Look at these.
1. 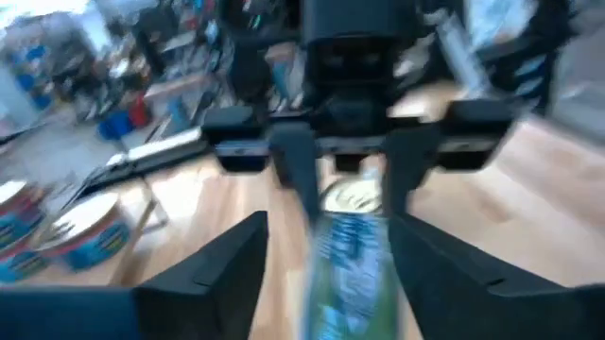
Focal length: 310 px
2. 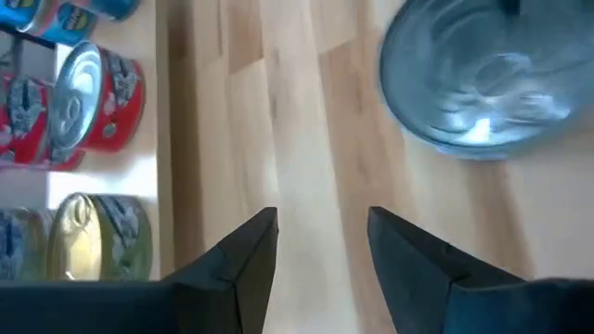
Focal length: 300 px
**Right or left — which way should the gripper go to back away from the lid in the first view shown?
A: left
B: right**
B

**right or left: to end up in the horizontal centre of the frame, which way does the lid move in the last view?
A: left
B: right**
B

